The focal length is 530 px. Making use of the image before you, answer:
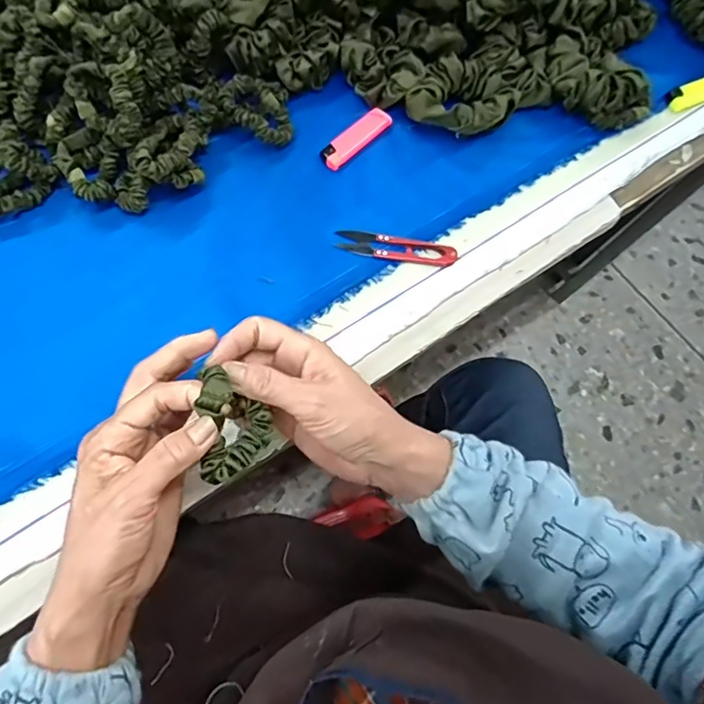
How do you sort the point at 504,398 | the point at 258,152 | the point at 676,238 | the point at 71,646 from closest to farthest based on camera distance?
the point at 71,646
the point at 258,152
the point at 504,398
the point at 676,238

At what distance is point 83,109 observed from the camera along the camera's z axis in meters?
0.406

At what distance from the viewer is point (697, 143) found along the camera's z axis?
552 millimetres

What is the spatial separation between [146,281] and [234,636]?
32.7cm

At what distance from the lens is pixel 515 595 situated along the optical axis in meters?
0.356

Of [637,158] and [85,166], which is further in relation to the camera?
[637,158]

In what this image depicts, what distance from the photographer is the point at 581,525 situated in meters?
0.340

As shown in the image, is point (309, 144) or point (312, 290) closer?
point (312, 290)

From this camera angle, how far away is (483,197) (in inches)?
19.52

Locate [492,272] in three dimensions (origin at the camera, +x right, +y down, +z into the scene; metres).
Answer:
(0.115, -0.068, 0.454)

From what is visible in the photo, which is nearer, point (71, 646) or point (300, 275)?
point (71, 646)

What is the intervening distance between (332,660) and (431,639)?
50mm

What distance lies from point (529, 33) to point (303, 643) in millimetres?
568

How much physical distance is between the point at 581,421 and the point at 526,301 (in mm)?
317

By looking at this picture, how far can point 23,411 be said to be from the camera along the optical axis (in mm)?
388

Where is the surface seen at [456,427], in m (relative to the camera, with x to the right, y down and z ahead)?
(0.123, 0.088, 0.669)

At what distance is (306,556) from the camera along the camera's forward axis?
575 mm

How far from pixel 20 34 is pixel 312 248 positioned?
299 mm

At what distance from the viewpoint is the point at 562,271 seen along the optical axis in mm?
1332

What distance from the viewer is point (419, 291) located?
442 mm

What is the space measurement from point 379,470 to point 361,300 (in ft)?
0.516

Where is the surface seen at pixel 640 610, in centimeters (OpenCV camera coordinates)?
(16.2, 14.5, 33.3)

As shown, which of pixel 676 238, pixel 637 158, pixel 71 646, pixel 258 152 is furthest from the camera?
pixel 676 238
